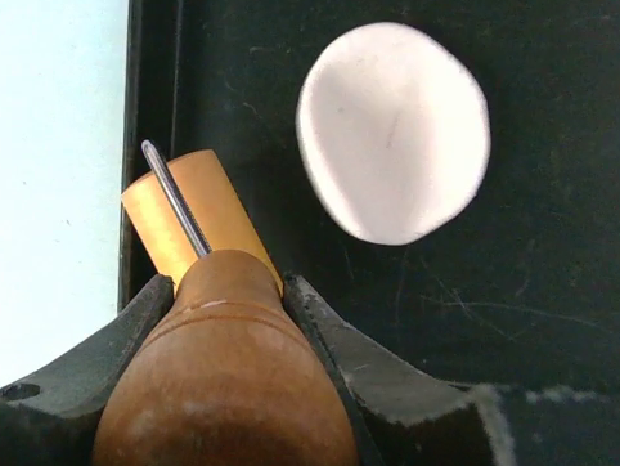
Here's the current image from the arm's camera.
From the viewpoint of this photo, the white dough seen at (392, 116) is 22.4 centimetres away.
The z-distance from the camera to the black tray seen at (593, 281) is 23.2 centimetres.
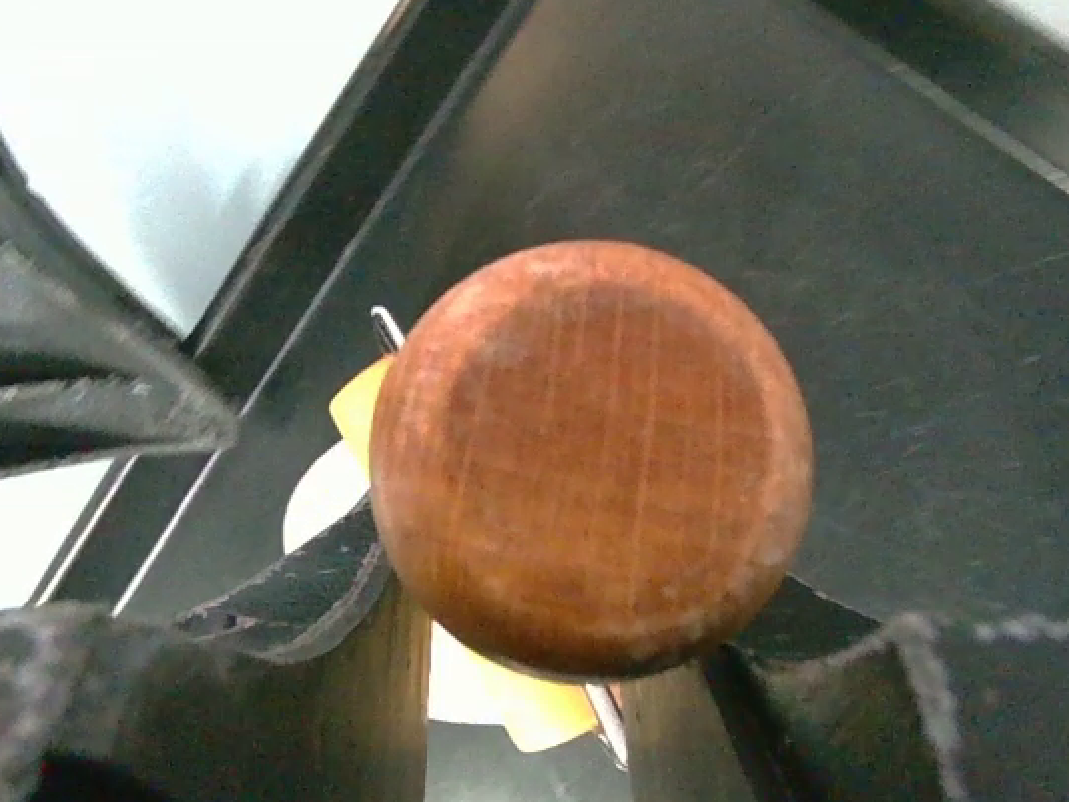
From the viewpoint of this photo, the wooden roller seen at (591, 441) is 7.1 centimetres away.
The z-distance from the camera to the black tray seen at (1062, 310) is 19.3 centimetres.
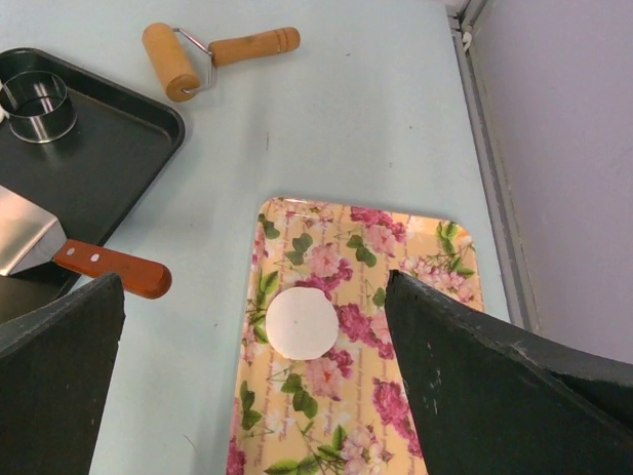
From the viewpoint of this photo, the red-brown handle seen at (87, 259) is 34.0 centimetres away.
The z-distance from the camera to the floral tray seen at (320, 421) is 35.2 centimetres.
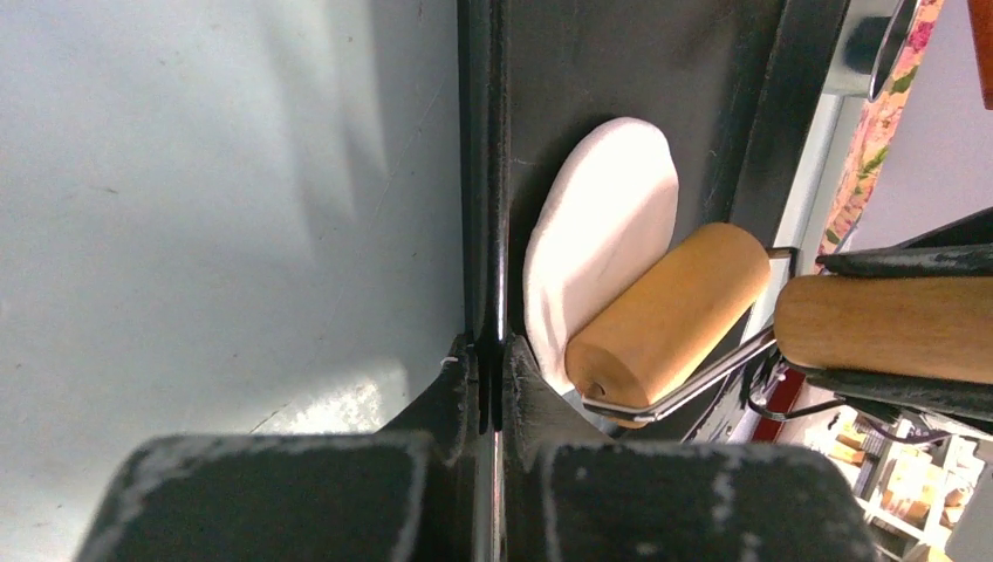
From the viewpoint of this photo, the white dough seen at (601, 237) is 17.5 centimetres away.
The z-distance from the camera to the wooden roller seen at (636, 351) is 16.6 centimetres.
